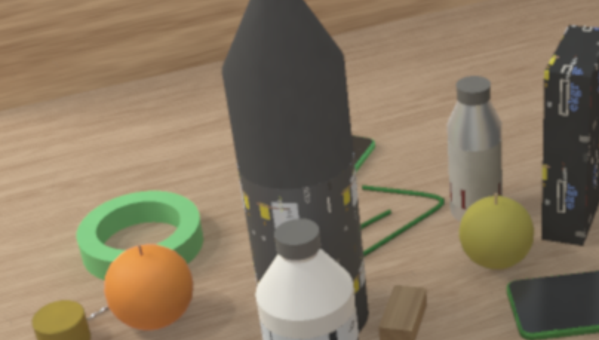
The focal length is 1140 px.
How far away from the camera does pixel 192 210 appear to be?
1050 millimetres

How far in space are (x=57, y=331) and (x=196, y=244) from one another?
0.532 ft

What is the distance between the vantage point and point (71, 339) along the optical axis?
923 millimetres

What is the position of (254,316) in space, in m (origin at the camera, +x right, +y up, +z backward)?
(-0.038, -0.122, -0.947)

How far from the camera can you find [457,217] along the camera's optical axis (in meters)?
1.031

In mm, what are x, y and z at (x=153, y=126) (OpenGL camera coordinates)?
(-156, 46, -1237)

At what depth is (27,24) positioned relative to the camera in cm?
126.4

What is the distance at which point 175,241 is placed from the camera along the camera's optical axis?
3.315 ft

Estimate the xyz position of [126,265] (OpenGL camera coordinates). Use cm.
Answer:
(-13.8, -7.6, -91.9)

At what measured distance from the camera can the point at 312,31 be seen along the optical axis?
0.786 meters

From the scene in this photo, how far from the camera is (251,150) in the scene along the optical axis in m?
0.816

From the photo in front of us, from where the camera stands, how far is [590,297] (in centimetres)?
90.7

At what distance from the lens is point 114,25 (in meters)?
1.294
